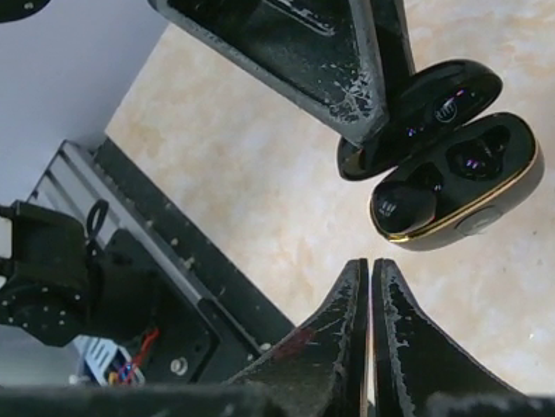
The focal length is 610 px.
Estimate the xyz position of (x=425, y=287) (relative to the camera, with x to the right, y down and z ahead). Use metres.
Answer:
(0.097, 0.052, 0.389)

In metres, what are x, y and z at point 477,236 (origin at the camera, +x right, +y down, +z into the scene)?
(0.127, 0.018, 0.374)

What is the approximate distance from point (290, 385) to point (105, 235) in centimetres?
60.9

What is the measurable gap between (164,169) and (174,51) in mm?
149

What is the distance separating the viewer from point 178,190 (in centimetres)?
60.7

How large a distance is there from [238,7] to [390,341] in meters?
0.13

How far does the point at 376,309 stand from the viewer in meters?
0.11

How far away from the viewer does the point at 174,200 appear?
0.60 meters

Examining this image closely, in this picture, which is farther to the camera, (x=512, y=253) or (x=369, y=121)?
(x=512, y=253)

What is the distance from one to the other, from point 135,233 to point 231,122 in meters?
0.15

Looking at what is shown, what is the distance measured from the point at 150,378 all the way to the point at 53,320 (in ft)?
0.33

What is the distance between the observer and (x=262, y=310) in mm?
491

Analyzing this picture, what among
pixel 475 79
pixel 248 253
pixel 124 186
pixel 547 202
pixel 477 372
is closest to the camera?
pixel 477 372

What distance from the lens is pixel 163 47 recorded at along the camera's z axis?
2.349 ft

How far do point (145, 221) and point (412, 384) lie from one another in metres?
0.59

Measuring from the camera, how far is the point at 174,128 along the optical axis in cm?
64.6

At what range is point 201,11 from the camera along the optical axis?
0.19 metres

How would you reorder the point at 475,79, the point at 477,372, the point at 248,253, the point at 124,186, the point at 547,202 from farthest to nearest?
the point at 124,186, the point at 248,253, the point at 547,202, the point at 475,79, the point at 477,372

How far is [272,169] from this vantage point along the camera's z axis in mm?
526

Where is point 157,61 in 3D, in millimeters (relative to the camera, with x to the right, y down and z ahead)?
(-132, -167, 712)

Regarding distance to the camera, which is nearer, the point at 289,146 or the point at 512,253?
the point at 512,253

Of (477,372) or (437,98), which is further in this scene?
(437,98)

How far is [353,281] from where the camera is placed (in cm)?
12.5
